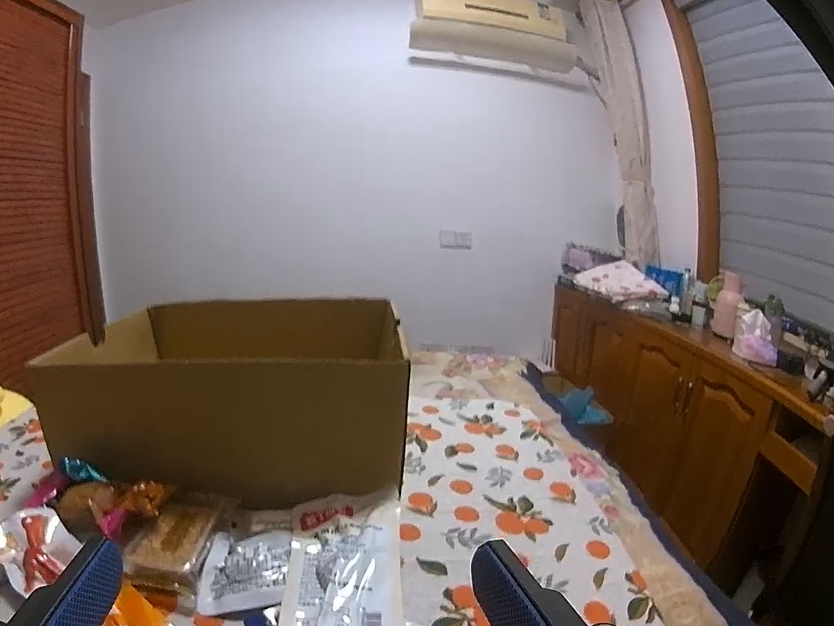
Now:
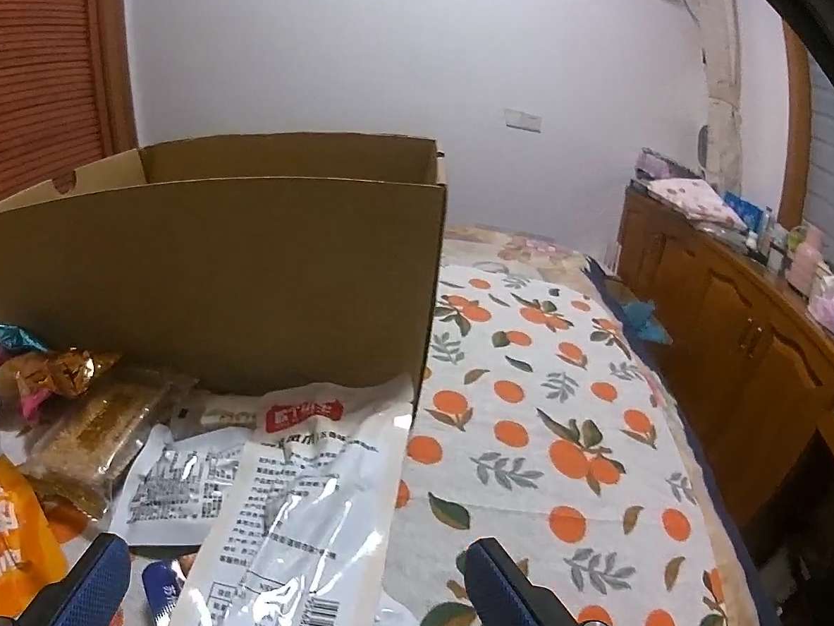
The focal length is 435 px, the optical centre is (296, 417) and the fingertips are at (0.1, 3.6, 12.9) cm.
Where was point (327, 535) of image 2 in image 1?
[365, 578]
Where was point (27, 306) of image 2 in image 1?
[88, 445]
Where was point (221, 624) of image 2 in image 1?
out of view
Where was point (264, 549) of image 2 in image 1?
[329, 589]
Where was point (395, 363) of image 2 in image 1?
[383, 477]
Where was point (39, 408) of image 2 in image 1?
[121, 525]
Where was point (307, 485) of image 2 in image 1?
[346, 553]
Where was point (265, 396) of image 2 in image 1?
[295, 508]
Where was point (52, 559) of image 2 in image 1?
out of view
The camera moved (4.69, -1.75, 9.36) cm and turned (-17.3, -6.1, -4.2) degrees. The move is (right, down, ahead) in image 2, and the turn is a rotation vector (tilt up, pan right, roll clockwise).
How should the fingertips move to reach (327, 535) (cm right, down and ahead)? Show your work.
Match in image 1: (365, 578)
Lens distortion: too large to triangulate
Depth ~ 13.9 cm
Right of the camera = (x - centre x) * depth / focal length = (327 - 296) * 13.9 / 435 = 1.0 cm
Down from the camera = (y - centre y) * depth / focal length = (535 - 417) * 13.9 / 435 = 3.8 cm
Offset = (right, down, depth) - fingertips = (1.0, 3.8, 13.9) - (0.1, 3.6, 12.9) = (0.9, 0.2, 1.0) cm
Would the fingertips close on that exact spot? maybe
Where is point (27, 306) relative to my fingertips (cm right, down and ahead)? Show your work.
Match in image 1: (88, 445)
Lens distortion: too large to triangulate
Depth ~ 24.8 cm
Right of the camera ~ -18.3 cm
Down from the camera ~ -7.5 cm
Offset = (right, down, depth) - fingertips = (-18.3, -7.5, 24.8) - (0.1, 3.6, 12.9) = (-18.4, -11.1, 11.9) cm
Would the fingertips close on that exact spot? no
